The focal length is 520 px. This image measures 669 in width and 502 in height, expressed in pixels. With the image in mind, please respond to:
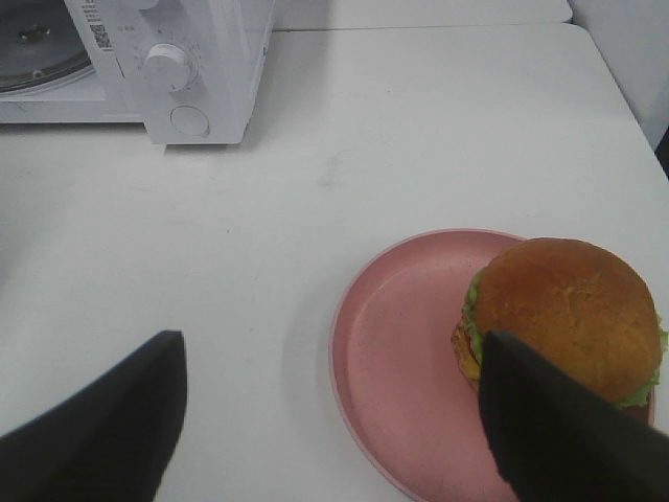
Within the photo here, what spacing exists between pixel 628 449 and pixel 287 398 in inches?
12.22

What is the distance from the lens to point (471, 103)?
575mm

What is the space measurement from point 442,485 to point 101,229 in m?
0.355

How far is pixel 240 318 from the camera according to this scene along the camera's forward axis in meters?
0.407

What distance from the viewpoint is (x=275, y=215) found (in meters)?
0.477

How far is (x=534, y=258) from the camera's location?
0.305 metres

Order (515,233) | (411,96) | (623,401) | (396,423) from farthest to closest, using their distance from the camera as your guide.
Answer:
(411,96), (515,233), (396,423), (623,401)

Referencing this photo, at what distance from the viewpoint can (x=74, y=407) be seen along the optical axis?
0.082m

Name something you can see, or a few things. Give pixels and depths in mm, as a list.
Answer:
- pink plate (397,345): 379 mm
- white table (345,157): 526 mm

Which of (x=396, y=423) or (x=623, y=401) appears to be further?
(x=396, y=423)

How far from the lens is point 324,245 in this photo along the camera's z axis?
451 mm

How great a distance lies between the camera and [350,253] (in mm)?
443

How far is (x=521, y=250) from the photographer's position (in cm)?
31.9

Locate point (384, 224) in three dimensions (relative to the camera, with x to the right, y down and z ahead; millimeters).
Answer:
(44, -6, 463)

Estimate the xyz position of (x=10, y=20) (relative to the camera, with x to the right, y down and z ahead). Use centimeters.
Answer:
(-39.0, -25.4, 63.4)

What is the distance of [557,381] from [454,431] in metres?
0.266

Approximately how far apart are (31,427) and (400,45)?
2.143 ft

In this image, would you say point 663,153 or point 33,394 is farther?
point 663,153
